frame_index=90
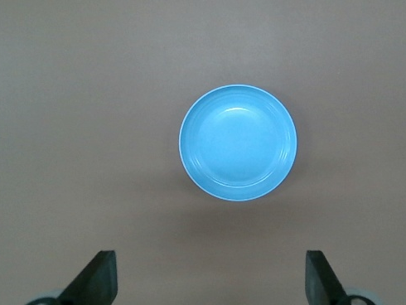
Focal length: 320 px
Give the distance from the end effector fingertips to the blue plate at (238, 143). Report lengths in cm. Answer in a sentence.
Distance is 39.6 centimetres.
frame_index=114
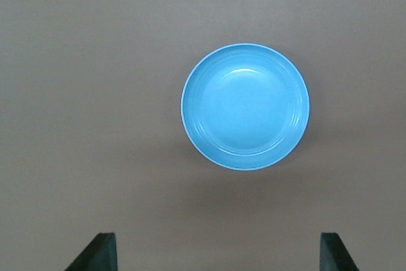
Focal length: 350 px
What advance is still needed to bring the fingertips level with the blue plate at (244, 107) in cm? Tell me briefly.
39.1 centimetres along the approach axis.
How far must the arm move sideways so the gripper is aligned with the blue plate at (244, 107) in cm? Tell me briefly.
Roughly 1.6 centimetres to the right.
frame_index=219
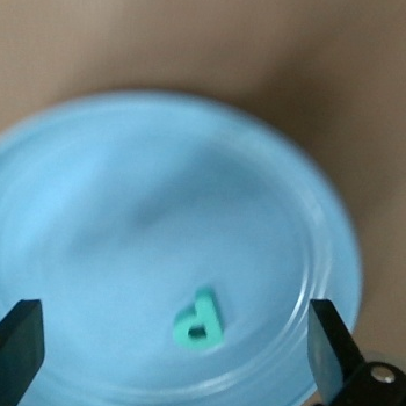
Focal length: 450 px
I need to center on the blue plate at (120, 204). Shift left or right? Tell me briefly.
Left, as far as I can tell.
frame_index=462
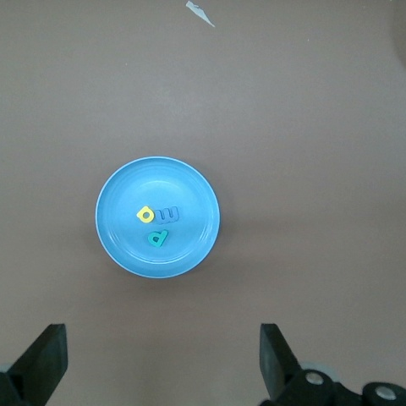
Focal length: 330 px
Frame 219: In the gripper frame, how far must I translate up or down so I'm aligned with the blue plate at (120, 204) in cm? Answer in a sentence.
That's 2.7 centimetres up, gripper frame.
